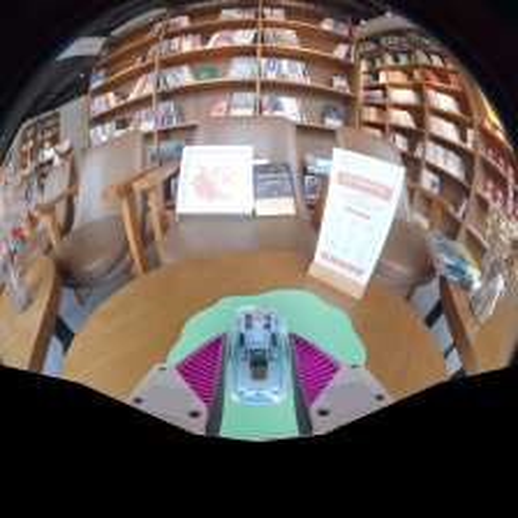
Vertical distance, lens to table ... 9 inches
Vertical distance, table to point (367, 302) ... 0 inches
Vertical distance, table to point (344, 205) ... 5 inches
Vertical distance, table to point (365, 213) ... 5 inches
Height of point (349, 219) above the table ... 5 inches
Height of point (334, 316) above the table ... 0 inches
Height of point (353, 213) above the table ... 5 inches
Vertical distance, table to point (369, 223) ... 5 inches
